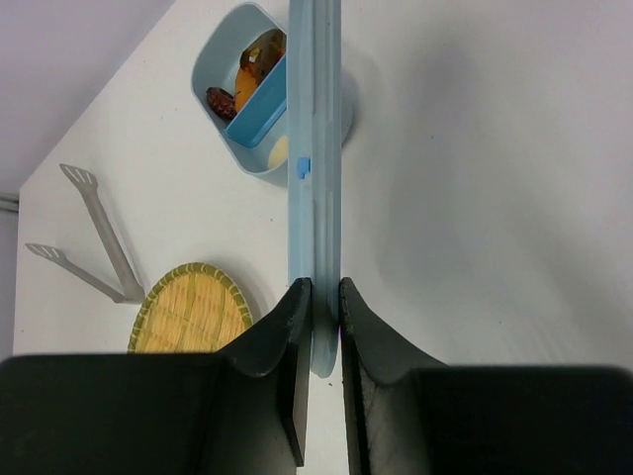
1. What is the true 3D distance from the spot at (240, 325) to the spot at (280, 449)?
A: 502mm
B: 124mm
C: 1012mm
D: 249mm
D
2. Between the spot at (544, 87) and the spot at (177, 17), how far is it?
A: 881mm
B: 480mm
B
3. Could you estimate how far the spot at (521, 69) is from the camera?
A: 118mm
B: 58mm
C: 241mm
C
4. The spot at (505, 38) closer than the spot at (280, 449)?
A: Yes
B: No
B
